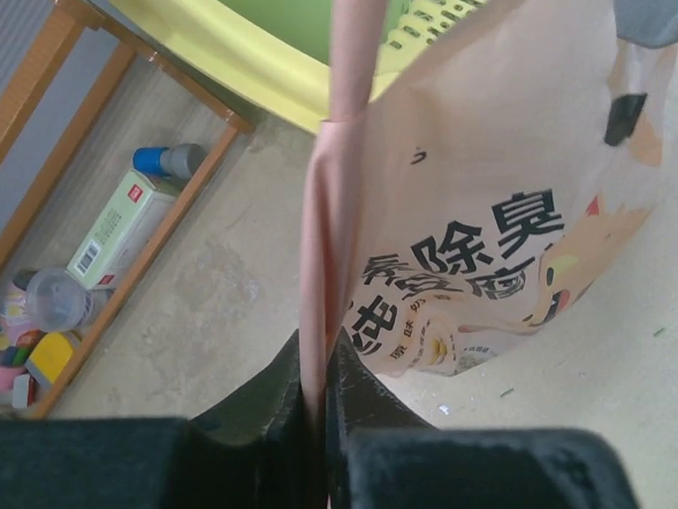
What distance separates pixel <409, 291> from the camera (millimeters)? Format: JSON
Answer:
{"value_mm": 157}
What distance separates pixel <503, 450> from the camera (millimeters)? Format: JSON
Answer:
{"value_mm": 33}
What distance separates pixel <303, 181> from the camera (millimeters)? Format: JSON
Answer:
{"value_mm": 396}
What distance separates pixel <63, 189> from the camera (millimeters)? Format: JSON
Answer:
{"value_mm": 486}
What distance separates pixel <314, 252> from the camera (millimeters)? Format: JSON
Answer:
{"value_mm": 78}
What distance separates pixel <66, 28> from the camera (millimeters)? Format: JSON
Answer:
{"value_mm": 285}
